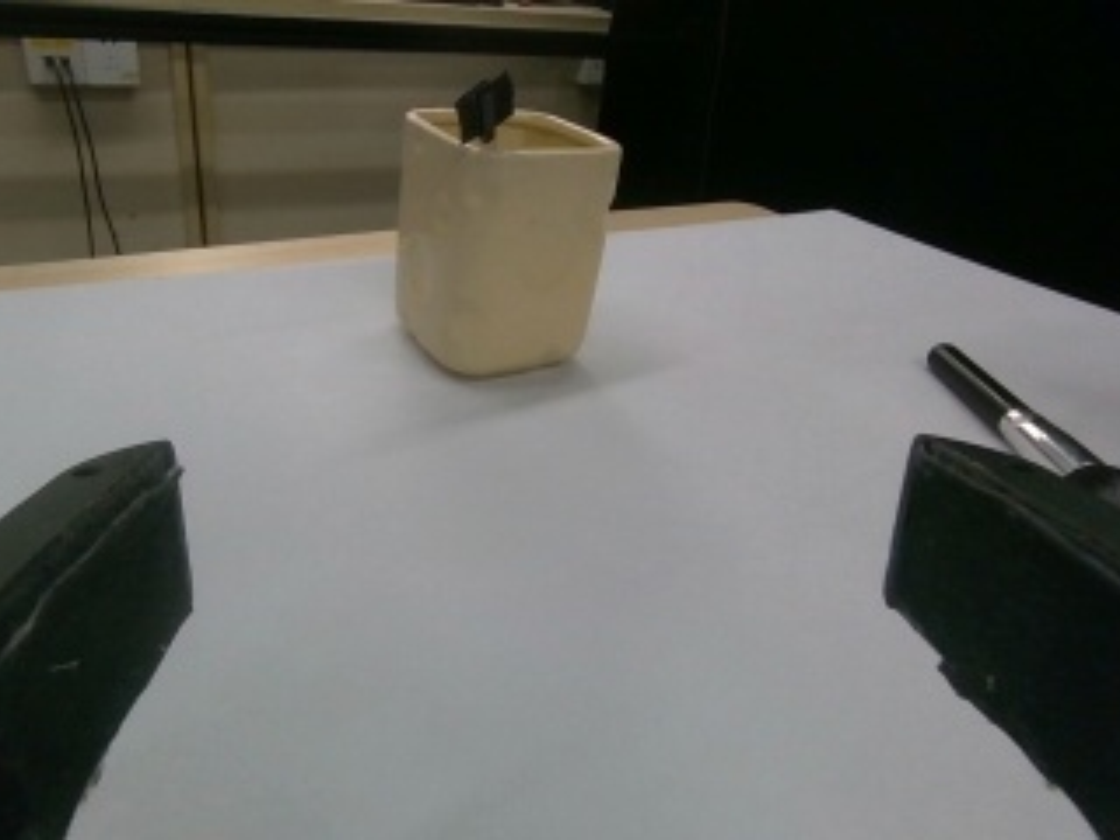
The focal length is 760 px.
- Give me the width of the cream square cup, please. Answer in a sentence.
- I'd estimate 9.5 cm.
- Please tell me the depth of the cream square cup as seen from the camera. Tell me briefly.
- Roughly 32.3 cm from the viewpoint.
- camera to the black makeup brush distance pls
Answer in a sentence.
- It's about 34.2 cm away.
